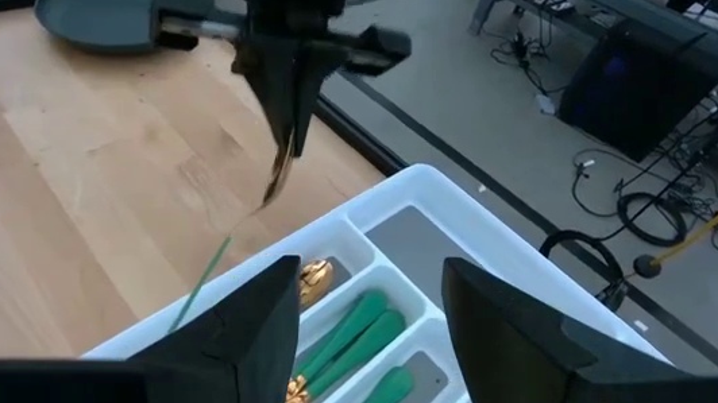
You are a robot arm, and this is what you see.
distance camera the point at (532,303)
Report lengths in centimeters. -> Approximately 8.2 centimeters.
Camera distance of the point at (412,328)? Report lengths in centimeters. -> Roughly 35.1 centimeters.
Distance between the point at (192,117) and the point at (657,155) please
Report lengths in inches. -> Best guess: 94.6 inches.
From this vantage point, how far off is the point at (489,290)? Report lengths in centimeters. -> It's about 8.8 centimeters away.
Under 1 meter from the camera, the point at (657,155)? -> No
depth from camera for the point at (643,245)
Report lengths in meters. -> Close to 1.817 meters.
